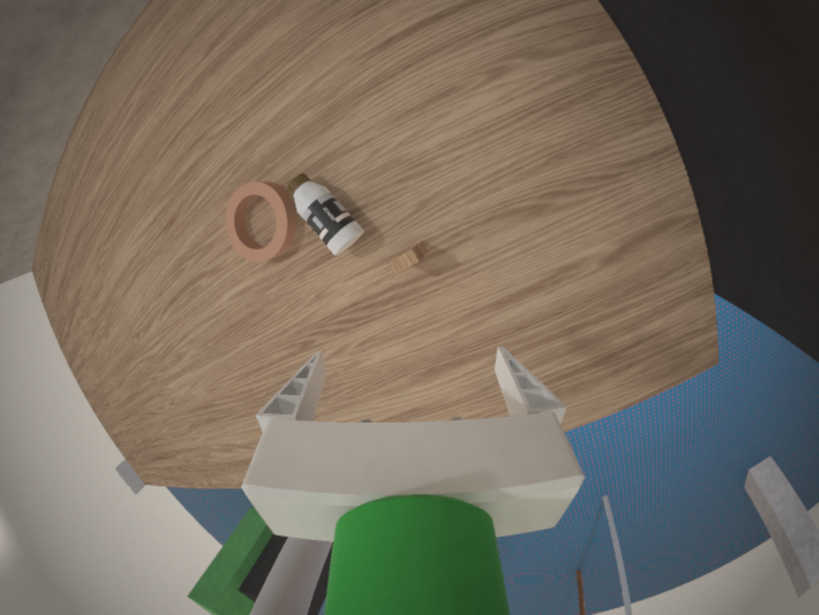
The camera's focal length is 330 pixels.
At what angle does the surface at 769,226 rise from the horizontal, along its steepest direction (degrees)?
90 degrees
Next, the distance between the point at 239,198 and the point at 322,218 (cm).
15 cm
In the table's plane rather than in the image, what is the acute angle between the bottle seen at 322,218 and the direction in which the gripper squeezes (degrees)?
49 degrees
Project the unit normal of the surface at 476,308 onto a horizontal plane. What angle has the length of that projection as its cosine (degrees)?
90 degrees
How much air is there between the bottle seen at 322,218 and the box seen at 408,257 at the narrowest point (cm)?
5 cm
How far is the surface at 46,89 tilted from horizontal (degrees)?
90 degrees
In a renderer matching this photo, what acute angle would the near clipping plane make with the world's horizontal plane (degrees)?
23 degrees
